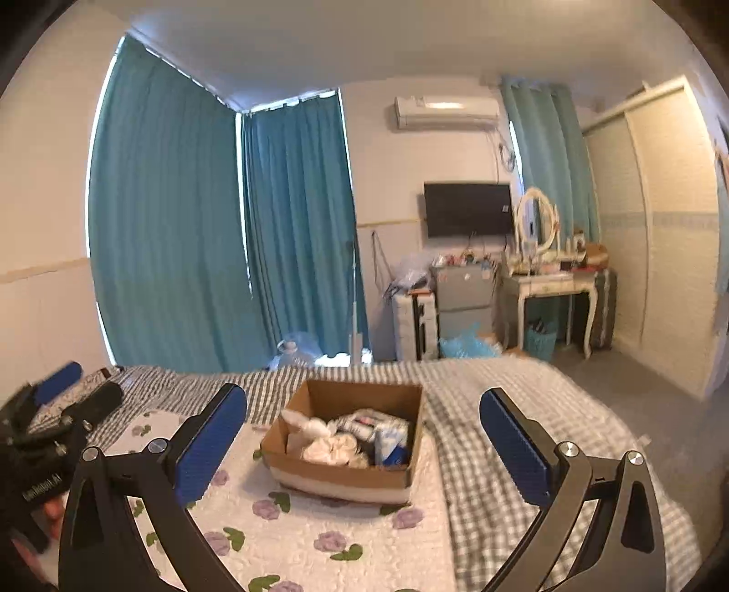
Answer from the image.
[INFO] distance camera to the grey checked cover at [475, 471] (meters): 0.37
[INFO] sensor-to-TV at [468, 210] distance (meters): 1.98
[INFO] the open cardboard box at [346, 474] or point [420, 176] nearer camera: open cardboard box at [346, 474]
